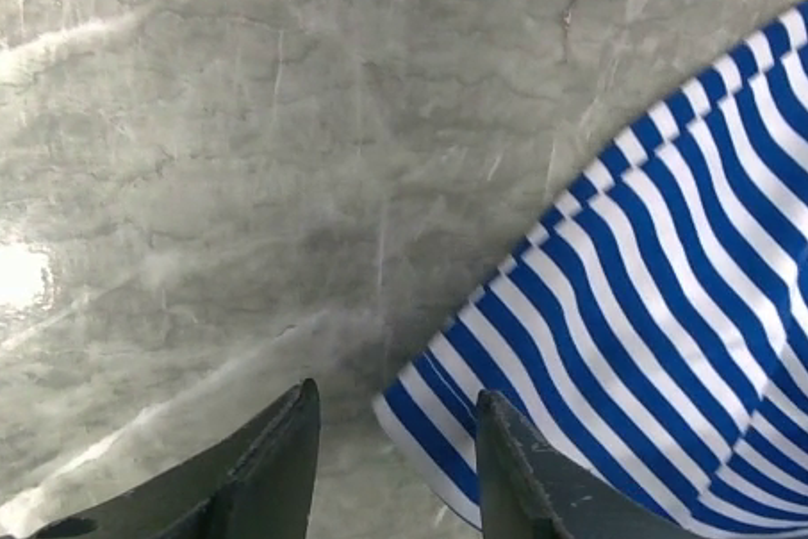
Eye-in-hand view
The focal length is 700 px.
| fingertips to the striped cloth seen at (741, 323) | 0.083 metres |
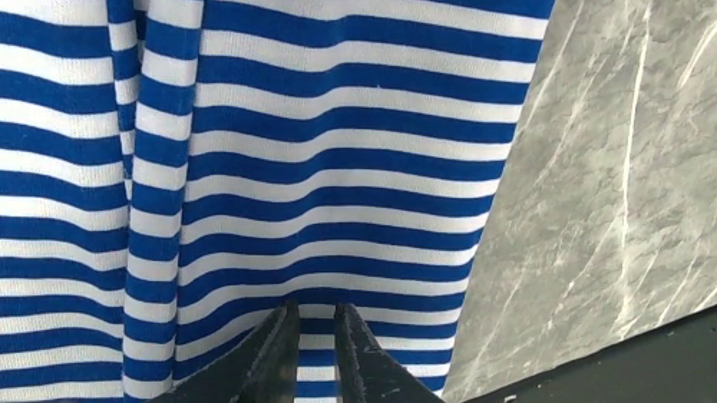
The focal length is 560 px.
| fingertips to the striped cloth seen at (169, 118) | 0.063 metres |
